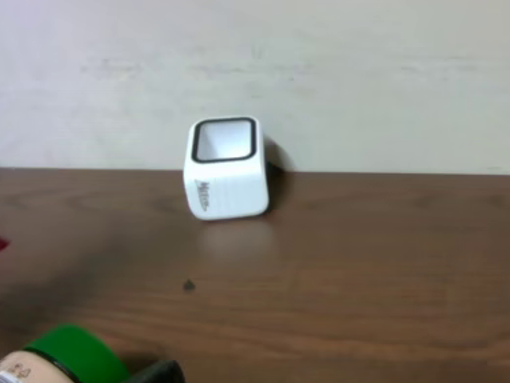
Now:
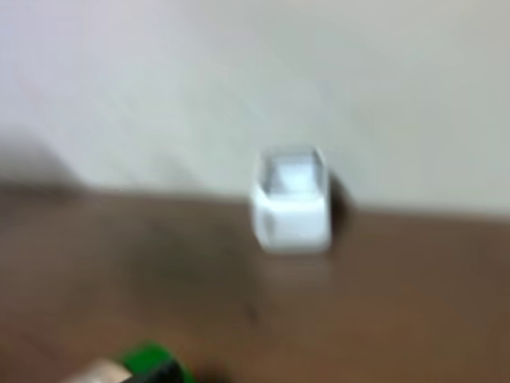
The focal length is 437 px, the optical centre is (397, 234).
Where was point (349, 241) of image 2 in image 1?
[292, 204]
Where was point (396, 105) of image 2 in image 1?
[332, 61]
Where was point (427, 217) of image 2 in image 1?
[372, 177]
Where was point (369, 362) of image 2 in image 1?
[312, 324]
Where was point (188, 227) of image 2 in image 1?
[116, 202]
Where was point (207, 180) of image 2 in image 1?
[136, 151]
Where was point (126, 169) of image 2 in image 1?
[42, 144]
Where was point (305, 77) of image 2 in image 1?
[232, 33]
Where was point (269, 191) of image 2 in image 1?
[198, 158]
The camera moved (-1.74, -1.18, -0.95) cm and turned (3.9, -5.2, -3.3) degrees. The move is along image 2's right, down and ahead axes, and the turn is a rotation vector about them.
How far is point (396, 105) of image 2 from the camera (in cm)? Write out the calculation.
Same point in image 1: (332, 61)
Lens distortion: small
Without the rotation = (332, 61) rotated by (-3.9, 5.2, 3.3) degrees = (382, 94)
Shift in x = 382 − 396 = -14 px
Pixels from centre = 382 − 397 = -15 px
Depth = (focal length × move right − pixels from centre × move ahead) / shift = (437 × (-1.74) − (-15) × (-0.95)) / (-14) = (-760.38 − 14.25) / (-14) = -774.63 / (-14) = 55.3 cm
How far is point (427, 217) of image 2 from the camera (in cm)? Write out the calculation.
Same point in image 1: (372, 177)
Lens distortion: small
Without the rotation = (372, 177) rotated by (-3.9, 5.2, 3.3) degrees = (414, 207)
Shift in x = 414 − 427 = -13 px
Pixels from centre = 414 − 397 = 17 px
Depth = (focal length × move right − pixels from centre × move ahead) / shift = (437 × (-1.74) − 17 × (-0.95)) / (-13) = (-760.38 − (-16.15)) / (-13) = -744.23 / (-13) = 57.2 cm
